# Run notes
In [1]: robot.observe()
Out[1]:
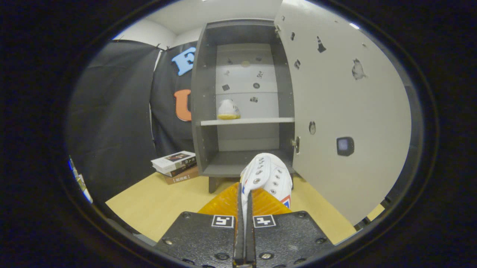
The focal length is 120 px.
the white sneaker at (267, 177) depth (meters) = 0.135
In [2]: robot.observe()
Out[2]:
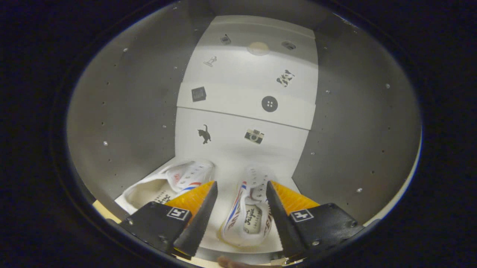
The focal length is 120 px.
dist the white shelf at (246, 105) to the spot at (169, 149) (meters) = 0.228
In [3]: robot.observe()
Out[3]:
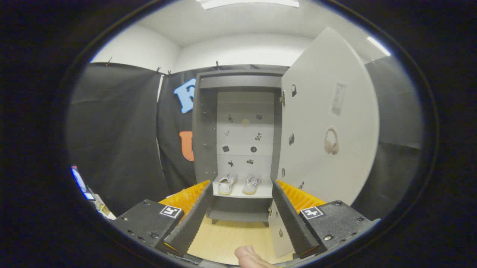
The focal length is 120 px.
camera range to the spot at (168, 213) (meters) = 0.060
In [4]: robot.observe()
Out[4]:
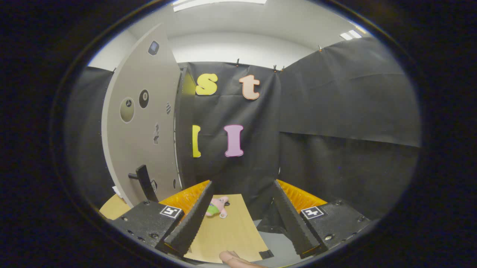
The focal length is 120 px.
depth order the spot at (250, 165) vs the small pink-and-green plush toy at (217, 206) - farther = spot at (250, 165)
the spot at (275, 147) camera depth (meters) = 1.024
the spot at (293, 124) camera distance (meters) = 0.844
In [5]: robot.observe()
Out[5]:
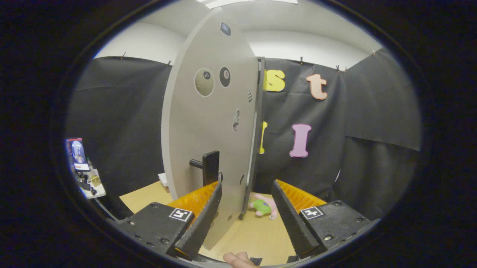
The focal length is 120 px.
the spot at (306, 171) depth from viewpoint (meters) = 0.867
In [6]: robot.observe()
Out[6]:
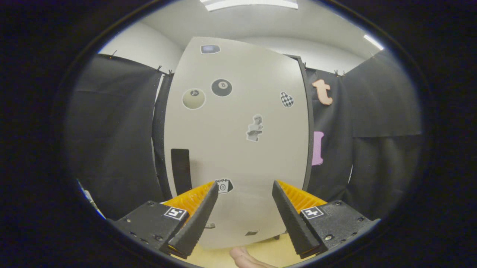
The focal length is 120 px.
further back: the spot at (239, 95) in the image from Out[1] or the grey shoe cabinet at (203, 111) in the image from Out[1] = spot at (239, 95) in the image from Out[1]
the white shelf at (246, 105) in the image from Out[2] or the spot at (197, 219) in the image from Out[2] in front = spot at (197, 219) in the image from Out[2]
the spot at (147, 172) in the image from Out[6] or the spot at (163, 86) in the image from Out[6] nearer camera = spot at (147, 172) in the image from Out[6]
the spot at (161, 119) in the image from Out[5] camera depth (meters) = 1.087
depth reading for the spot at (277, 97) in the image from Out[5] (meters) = 0.909
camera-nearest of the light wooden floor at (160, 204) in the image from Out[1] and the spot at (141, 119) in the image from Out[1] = light wooden floor at (160, 204) in the image from Out[1]
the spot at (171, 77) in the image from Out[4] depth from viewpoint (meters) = 0.326
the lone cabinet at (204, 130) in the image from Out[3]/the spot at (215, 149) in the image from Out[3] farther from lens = spot at (215, 149) in the image from Out[3]
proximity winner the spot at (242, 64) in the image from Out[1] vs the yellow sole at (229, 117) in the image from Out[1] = yellow sole at (229, 117) in the image from Out[1]
